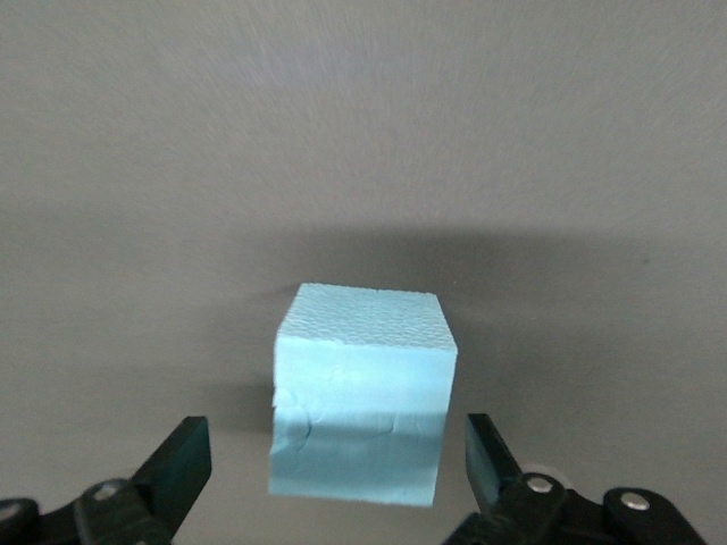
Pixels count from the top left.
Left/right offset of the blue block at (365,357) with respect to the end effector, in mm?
right: 10

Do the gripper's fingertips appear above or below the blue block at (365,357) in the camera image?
below

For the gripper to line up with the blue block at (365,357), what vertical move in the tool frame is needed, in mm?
up: 43

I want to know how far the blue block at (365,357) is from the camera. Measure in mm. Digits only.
123

